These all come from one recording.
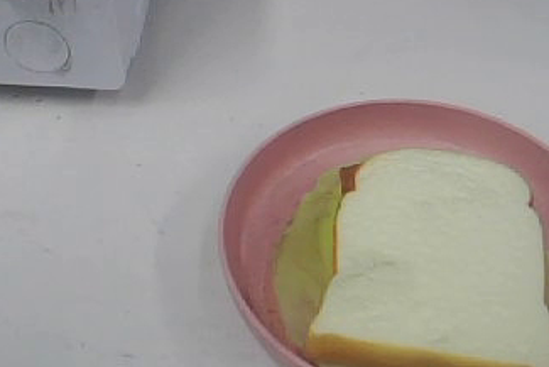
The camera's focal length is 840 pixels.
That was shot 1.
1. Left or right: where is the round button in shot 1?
left
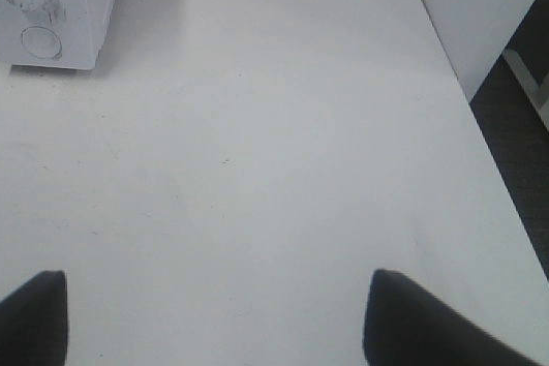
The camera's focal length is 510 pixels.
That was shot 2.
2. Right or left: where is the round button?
left
